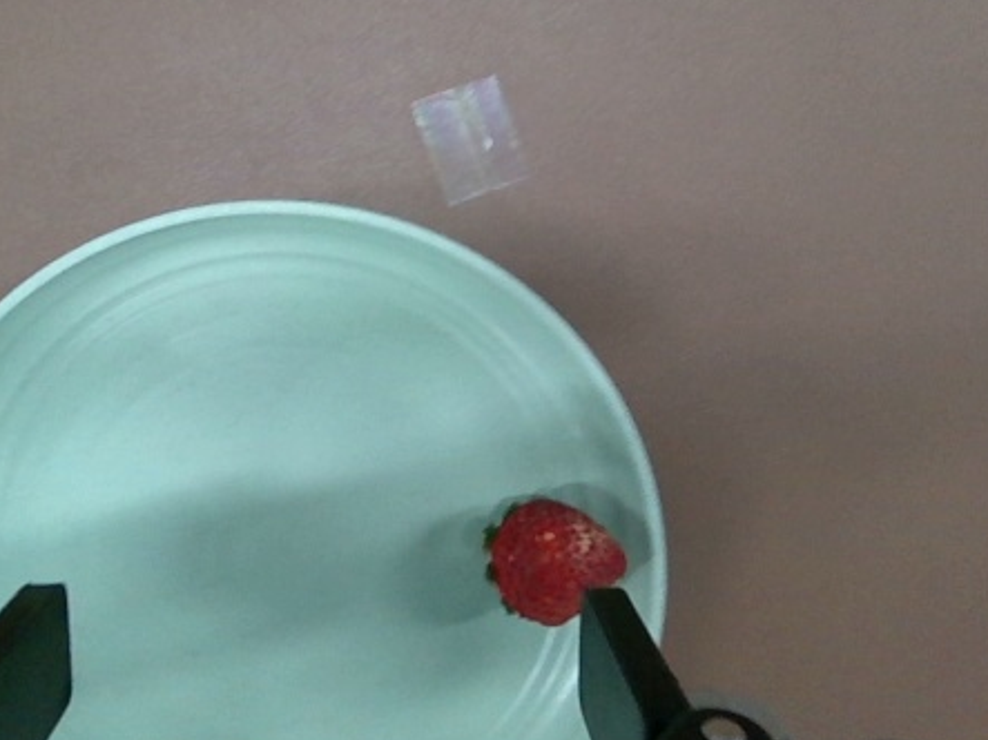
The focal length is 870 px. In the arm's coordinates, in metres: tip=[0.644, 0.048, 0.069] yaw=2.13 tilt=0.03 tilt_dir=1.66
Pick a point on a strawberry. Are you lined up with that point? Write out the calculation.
Strawberry: at (549, 553)
Spot straight below the gripper: (337, 480)
Error right in the image ≈ 0.052 m
Error up in the image ≈ -0.011 m
Image right, in the arm's axes = (cos(yaw), sin(yaw)) = (cos(2.13), sin(2.13)) = (-0.531, 0.848)
Image up, in the arm's axes = (-sin(yaw), cos(yaw)) = (-0.848, -0.531)
Move = error right * image right + error up * image up = 0.052 * (-0.531, 0.848) + (-0.011) * (-0.848, -0.531) = (-0.018, 0.050) m
New position = tip + move = (0.644, 0.048) + (-0.018, 0.050) = (0.626, 0.098) m
Distance to move = sqrt((-0.018)^2 + 0.050^2) = 0.053 m
Lined up (within 0.02 m)? 0.053 >= 0.02, so no
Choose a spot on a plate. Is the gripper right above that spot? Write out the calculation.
Plate: at (248, 424)
Spot straight below the gripper: (337, 480)
Error right in the image ≈ -0.024 m
Error up in the image ≈ 0.016 m
Image right, in the arm's axes = (cos(yaw), sin(yaw)) = (cos(2.13), sin(2.13)) = (-0.531, 0.848)
Image up, in the arm's axes = (-sin(yaw), cos(yaw)) = (-0.848, -0.531)
Move = error right * image right + error up * image up = -0.024 * (-0.531, 0.848) + 0.016 * (-0.848, -0.531) = (-0.001, -0.029) m
New position = tip + move = (0.644, 0.048) + (-0.001, -0.029) = (0.643, 0.019) m
Distance to move = sqrt((-0.001)^2 + (-0.029)^2) = 0.029 m
Lined up (within 0.02 m)? 0.029 >= 0.02, so no
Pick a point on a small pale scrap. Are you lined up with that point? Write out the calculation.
Small pale scrap: at (467, 125)
Spot straight below the gripper: (337, 480)
Error right in the image ≈ 0.037 m
Error up in the image ≈ 0.096 m
Image right, in the arm's axes = (cos(yaw), sin(yaw)) = (cos(2.13), sin(2.13)) = (-0.531, 0.848)
Image up, in the arm's axes = (-sin(yaw), cos(yaw)) = (-0.848, -0.531)
Move = error right * image right + error up * image up = 0.037 * (-0.531, 0.848) + 0.096 * (-0.848, -0.531) = (-0.101, -0.020) m
New position = tip + move = (0.644, 0.048) + (-0.101, -0.020) = (0.543, 0.028) m
Distance to move = sqrt((-0.101)^2 + (-0.020)^2) = 0.103 m
Lined up (within 0.02 m)? 0.103 >= 0.02, so no
